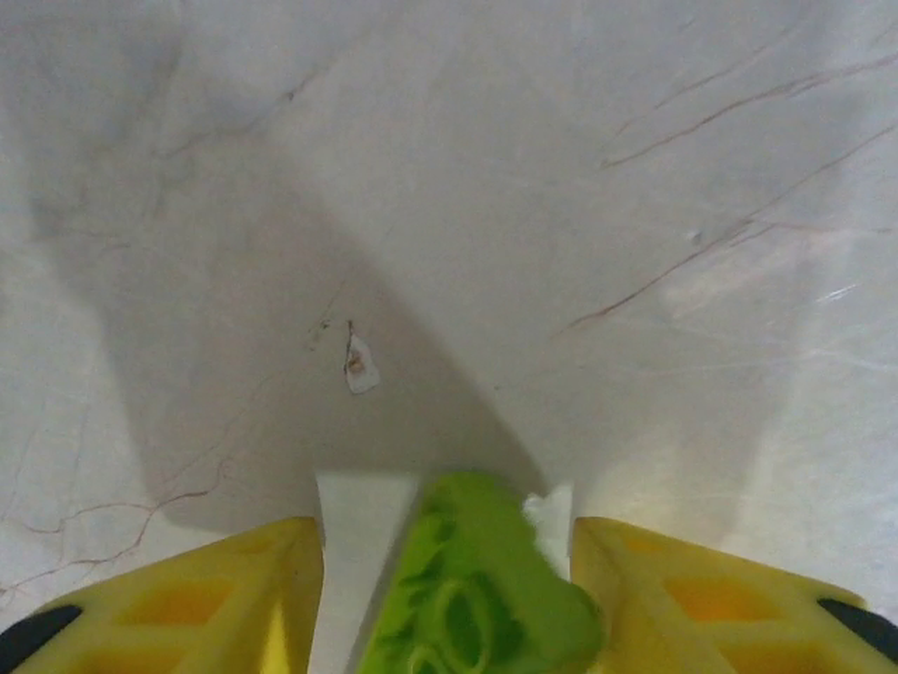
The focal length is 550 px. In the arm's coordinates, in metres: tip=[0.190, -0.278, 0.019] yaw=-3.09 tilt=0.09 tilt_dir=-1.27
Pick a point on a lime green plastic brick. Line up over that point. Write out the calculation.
Lime green plastic brick: at (474, 604)
Where the gripper would land: (445, 547)
Gap right in the image ≈ 0.004 m
Gap up in the image ≈ 0.003 m
Image right, in the arm's axes = (cos(yaw), sin(yaw)) = (cos(-3.09), sin(-3.09)) = (-0.999, -0.052)
Image up, in the arm's axes = (-sin(yaw), cos(yaw)) = (0.052, -0.999)
Move = gap right × image right + gap up × image up = 0.004 × (-0.999, -0.052) + 0.003 × (0.052, -0.999) = (-0.004, -0.003) m
Goal = tip + move = (0.190, -0.278) + (-0.004, -0.003) = (0.186, -0.281) m
Length of the move = √((-0.004)² + (-0.003)²) = 0.005 m
Lined up already (within 0.02 m)? 0.005 < 0.02, so yes
